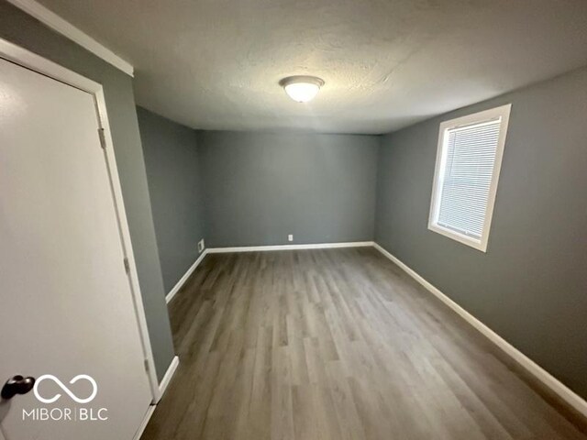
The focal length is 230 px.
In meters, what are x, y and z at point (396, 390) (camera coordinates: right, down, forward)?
(0.79, 1.30, 1.77)

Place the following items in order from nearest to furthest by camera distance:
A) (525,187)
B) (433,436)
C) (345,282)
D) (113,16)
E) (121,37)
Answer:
(113,16) → (121,37) → (433,436) → (525,187) → (345,282)

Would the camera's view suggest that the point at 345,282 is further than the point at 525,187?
Yes

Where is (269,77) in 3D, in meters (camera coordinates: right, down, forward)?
(-0.17, -0.99, 1.61)

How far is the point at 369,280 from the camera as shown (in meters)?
3.51

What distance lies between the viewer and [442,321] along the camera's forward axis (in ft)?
8.38

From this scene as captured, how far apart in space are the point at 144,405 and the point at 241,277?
2.14 meters

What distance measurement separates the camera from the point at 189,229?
3756 mm

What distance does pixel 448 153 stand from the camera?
2861mm

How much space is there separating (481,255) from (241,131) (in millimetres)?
3909

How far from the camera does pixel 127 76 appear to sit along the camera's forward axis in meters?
1.48

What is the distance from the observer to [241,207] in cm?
453

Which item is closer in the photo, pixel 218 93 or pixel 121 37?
pixel 121 37

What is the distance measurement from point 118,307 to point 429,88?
8.71 ft

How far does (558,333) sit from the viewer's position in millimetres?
1716

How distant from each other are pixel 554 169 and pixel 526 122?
1.49 ft

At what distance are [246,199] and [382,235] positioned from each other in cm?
275

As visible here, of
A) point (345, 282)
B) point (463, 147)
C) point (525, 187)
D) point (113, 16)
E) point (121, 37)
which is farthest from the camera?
point (345, 282)

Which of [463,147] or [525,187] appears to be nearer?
[525,187]

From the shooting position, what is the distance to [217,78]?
162 cm

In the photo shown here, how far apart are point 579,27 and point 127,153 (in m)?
2.40

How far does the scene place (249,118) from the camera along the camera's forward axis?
306 centimetres

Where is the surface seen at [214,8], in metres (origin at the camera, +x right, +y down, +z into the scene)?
(-0.31, -0.82, 0.90)
